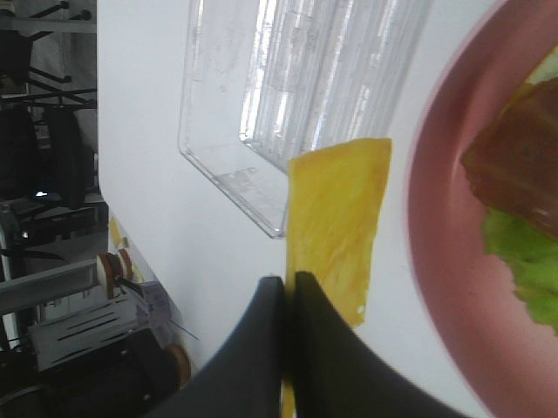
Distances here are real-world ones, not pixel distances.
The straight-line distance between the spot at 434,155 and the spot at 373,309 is 5 inches.
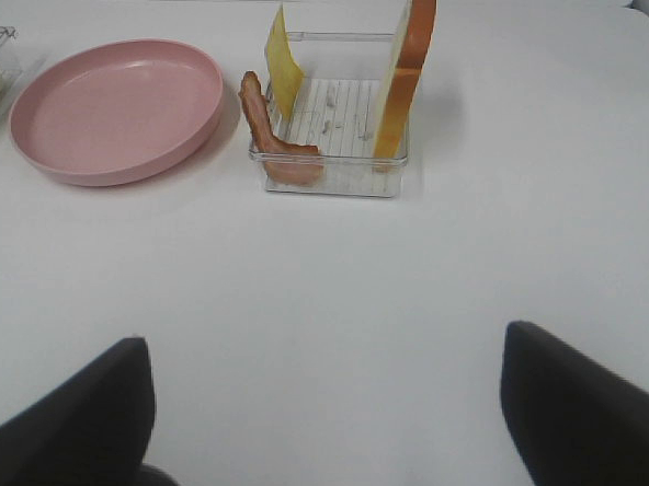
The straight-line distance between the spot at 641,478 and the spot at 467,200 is 16 inches.
